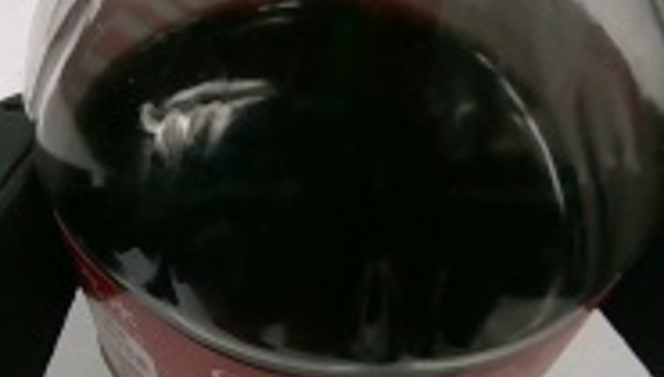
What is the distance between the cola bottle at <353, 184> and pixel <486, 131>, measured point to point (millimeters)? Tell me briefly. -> Straight-line distance, the cola bottle at <353, 184> to pixel <486, 131>: 12 millimeters.
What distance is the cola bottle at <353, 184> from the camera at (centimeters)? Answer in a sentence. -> Along the camera's viewing axis, the cola bottle at <353, 184> is 6.6 centimeters out.
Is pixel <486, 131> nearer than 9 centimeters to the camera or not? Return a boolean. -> True
